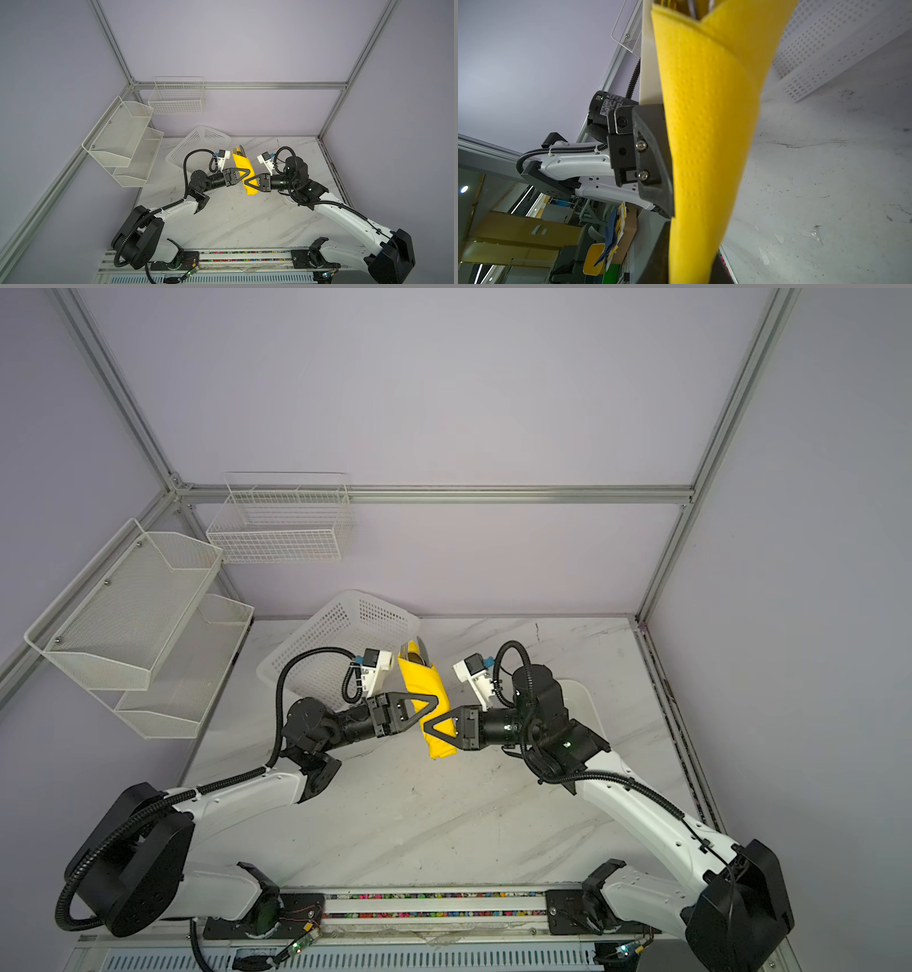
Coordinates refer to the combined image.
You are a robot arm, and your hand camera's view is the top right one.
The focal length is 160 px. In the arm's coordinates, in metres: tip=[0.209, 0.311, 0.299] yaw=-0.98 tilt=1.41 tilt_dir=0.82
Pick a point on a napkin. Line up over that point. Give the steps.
Napkin: at (708, 123)
Where the gripper would land: (850, 278)
Gap right in the image ≈ 0.062 m, ignoring height (the point only appears left of the landing spot because of the viewpoint)
Gap up in the image ≈ 0.004 m
Image right, in the arm's axes = (cos(yaw), sin(yaw)) = (cos(-0.98), sin(-0.98)) = (0.557, -0.830)
Image up, in the arm's axes = (-sin(yaw), cos(yaw)) = (0.830, 0.557)
Move = gap right * image right + gap up * image up = 0.062 * (0.557, -0.830) + 0.004 * (0.830, 0.557) = (0.038, -0.049) m
New position = tip + move = (0.209, 0.311) + (0.038, -0.049) = (0.247, 0.262) m
Length of the move = sqrt(0.038^2 + (-0.049)^2) = 0.062 m
Lined up to begin with (within 0.02 m)? 0.062 >= 0.02, so no
